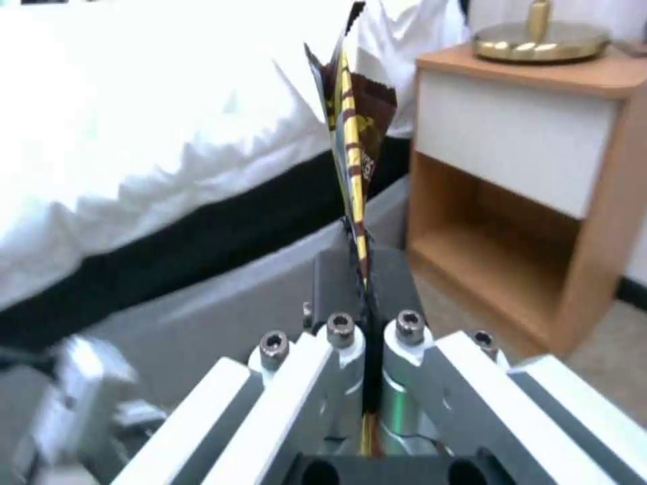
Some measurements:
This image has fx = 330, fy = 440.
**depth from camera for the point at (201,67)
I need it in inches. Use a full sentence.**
The point at (201,67) has a depth from the camera of 20 inches.

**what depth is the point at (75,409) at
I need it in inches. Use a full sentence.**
Relative to the camera, the point at (75,409) sits at a depth of 8 inches.

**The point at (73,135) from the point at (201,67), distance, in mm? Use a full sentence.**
The estimated distance from the point at (201,67) to the point at (73,135) is 192 millimetres.

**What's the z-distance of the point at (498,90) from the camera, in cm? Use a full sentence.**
The estimated depth of the point at (498,90) from the camera is 59 centimetres.

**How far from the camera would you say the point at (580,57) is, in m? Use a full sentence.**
In this image, the depth of the point at (580,57) is roughly 0.57 metres.

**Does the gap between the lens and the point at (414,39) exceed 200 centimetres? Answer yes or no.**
No.

